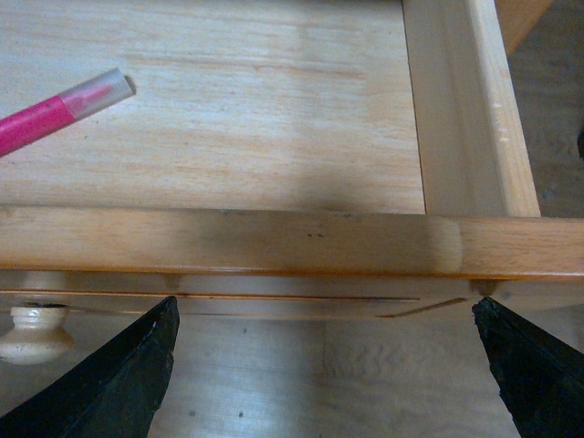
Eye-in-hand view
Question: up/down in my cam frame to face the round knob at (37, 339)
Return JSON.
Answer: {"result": "down"}

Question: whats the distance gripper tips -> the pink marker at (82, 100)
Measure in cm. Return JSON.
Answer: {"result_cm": 17.7}

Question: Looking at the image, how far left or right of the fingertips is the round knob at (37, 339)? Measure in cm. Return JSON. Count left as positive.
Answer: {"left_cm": 10.2}

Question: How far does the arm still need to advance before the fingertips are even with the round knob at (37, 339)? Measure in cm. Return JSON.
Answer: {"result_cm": 1.8}

